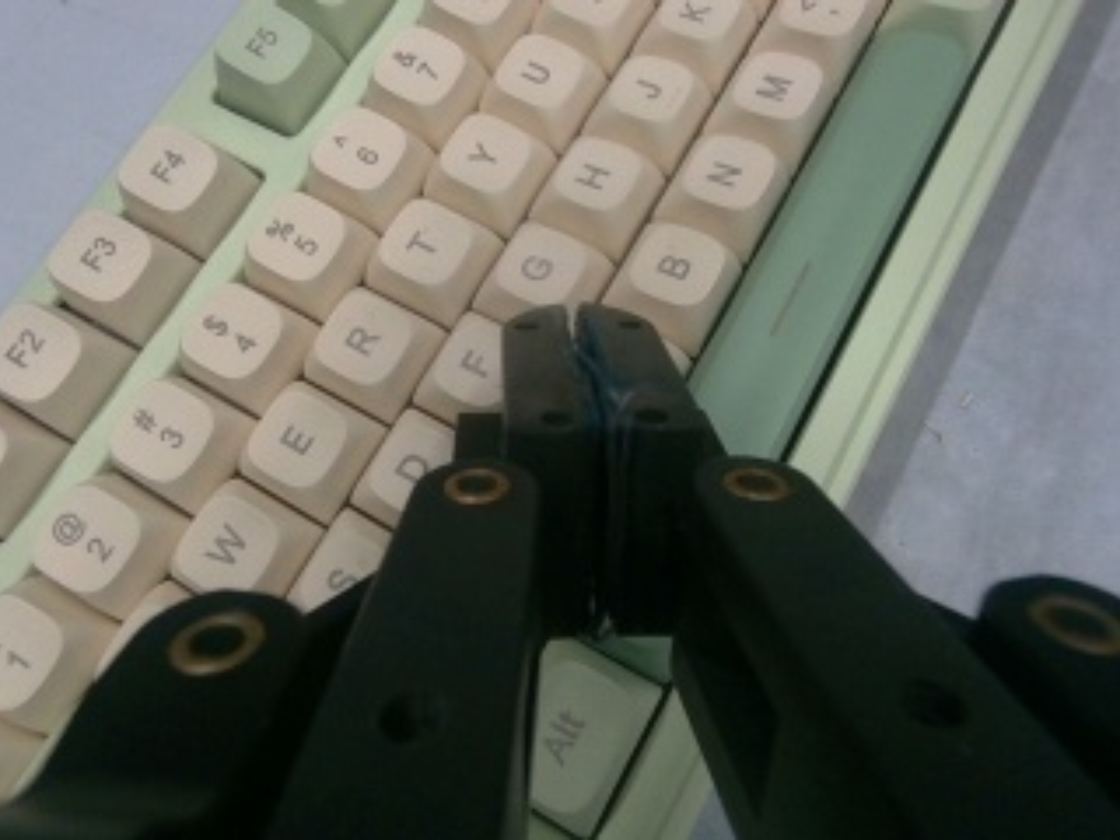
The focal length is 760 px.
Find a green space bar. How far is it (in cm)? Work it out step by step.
Position in the image: (820, 225)
Endpoints: (785, 207), (880, 253)
Span in pixels = sqrt((880 - 785)^2 + (253 - 207)^2) = 106 px
True span ≈ 1.6 cm
Depth = focal length * true span / span in pixels = 760 * 1.6 / 106 = 11.5 cm
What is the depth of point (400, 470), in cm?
11.4
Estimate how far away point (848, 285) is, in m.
0.116
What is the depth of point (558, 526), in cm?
8.5
